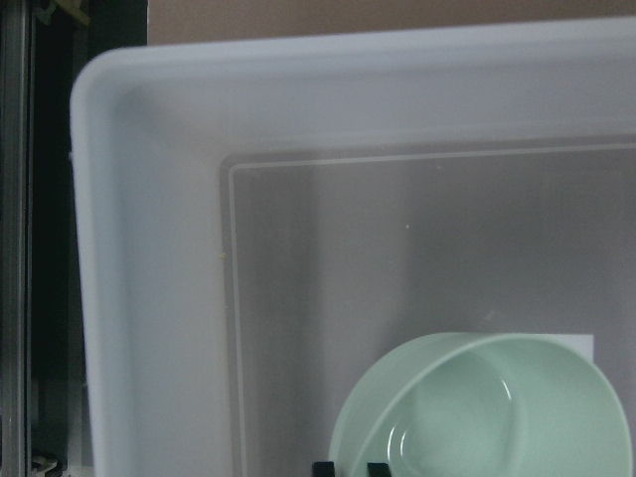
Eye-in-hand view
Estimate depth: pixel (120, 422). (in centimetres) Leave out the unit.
13.5
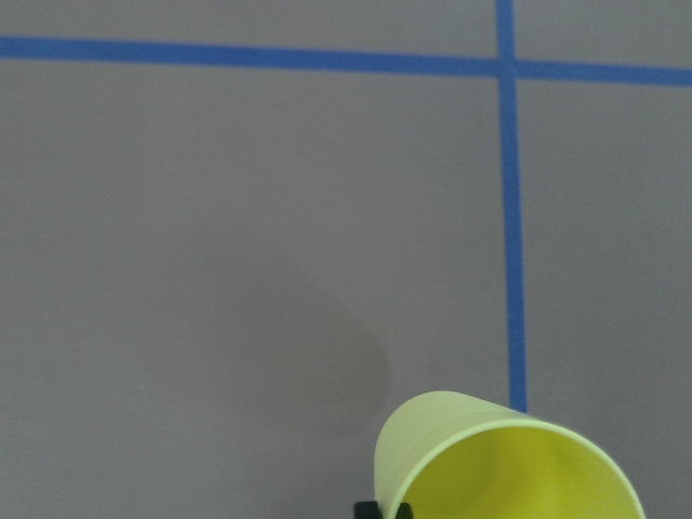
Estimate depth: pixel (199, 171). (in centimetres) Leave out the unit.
23.9
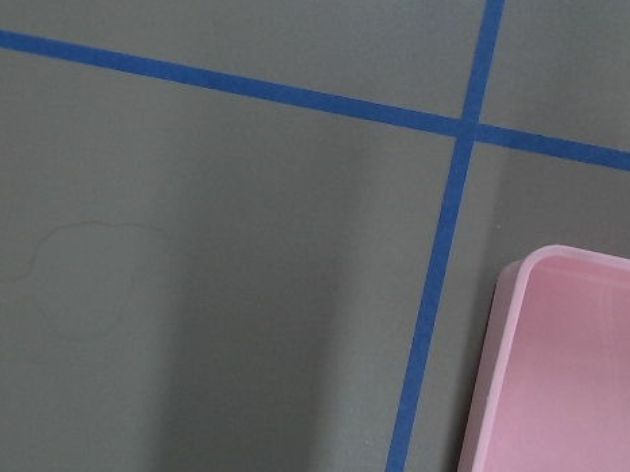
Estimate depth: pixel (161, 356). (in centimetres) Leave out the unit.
36.6
